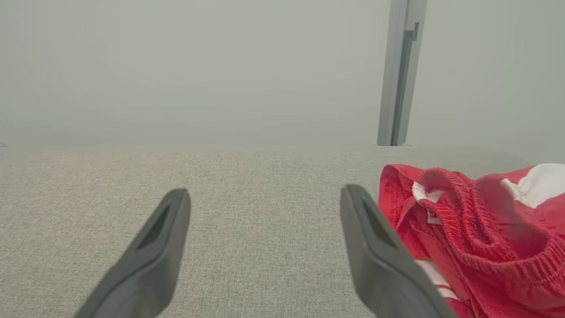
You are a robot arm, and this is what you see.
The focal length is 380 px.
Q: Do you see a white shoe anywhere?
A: no
Q: Find the elastic waistband. Give the pixel, then the depth in cm. (Use can't see it if it's out of view.)
A: (503, 242), 26.6 centimeters
Q: Range to pixel (358, 50)?
A: 80.9 centimeters
Q: Estimate the distance from the camera to pixel (364, 7).
A: 77.4 centimeters
